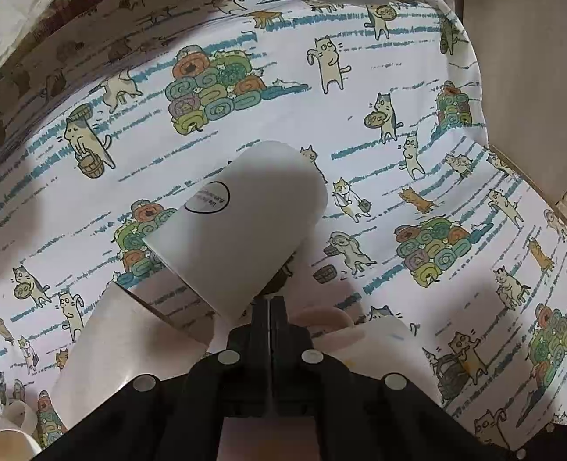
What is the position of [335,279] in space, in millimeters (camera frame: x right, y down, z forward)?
(38, 36, 193)

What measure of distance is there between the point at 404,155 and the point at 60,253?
1.163 feet

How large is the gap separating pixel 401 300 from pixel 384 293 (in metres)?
0.014

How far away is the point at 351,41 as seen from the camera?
0.183m

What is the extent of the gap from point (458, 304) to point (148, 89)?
0.270 metres

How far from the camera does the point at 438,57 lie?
0.229 m

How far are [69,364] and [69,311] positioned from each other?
4.52 inches

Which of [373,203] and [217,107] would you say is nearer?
[217,107]

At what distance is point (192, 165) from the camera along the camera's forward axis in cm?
19.7

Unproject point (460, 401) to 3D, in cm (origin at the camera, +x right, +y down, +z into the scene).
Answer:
(12.5, 11.6, 12.7)

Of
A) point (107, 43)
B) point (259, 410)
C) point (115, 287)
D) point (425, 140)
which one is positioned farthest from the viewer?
point (425, 140)

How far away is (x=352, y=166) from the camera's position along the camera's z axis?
250mm

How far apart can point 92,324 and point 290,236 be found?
0.137 m

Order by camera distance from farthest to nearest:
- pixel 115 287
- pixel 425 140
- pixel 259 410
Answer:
pixel 425 140 → pixel 115 287 → pixel 259 410

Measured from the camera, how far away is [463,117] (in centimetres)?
27.8

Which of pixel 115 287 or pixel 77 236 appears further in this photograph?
pixel 77 236

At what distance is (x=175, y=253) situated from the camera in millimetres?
131

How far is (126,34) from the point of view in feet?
0.568

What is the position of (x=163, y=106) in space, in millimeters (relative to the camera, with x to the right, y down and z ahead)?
(-81, -86, 158)

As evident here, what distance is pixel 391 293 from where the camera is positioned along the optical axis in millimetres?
182

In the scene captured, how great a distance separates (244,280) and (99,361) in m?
0.098

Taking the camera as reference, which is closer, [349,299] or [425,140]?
[349,299]

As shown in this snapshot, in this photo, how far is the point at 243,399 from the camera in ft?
0.215
